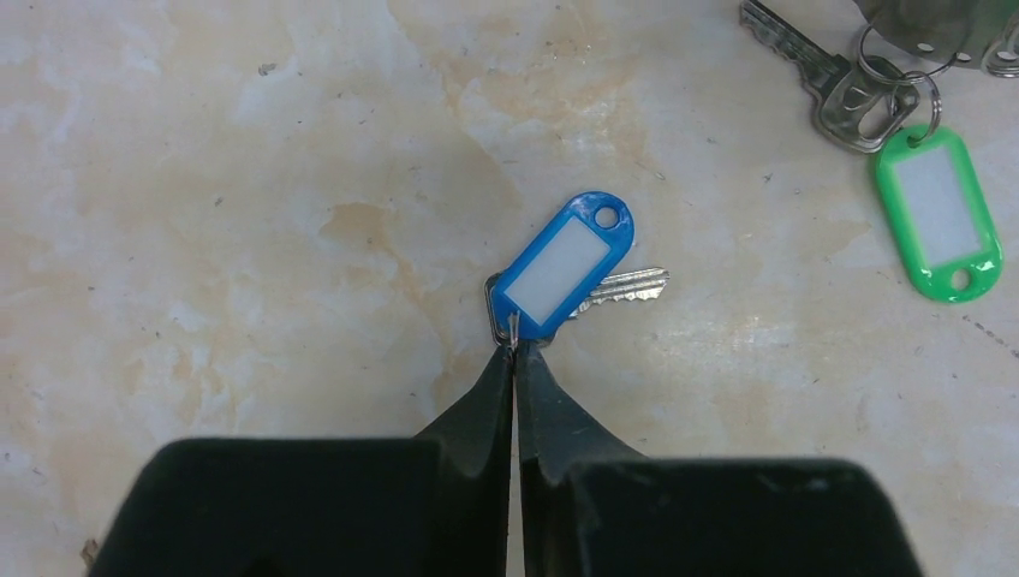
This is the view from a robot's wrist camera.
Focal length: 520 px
The green-tagged key at (939,216): how long? Roughly is fine. -> Along its longest axis, the green-tagged key at (939,216) measures 48 mm.
